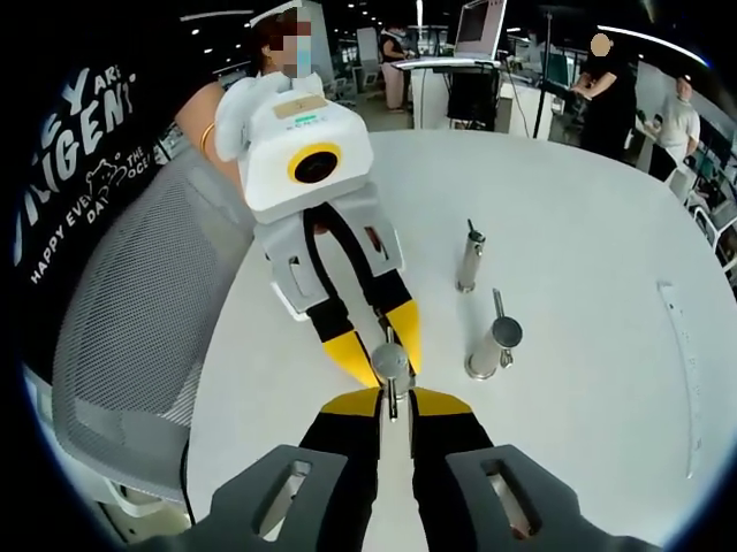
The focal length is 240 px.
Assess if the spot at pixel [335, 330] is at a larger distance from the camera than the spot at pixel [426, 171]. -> no
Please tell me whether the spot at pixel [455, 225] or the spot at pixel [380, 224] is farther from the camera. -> the spot at pixel [455, 225]
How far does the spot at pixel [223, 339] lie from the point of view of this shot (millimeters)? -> 208 mm
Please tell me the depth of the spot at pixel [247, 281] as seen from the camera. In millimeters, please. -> 252 mm
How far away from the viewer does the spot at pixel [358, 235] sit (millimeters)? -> 151 mm
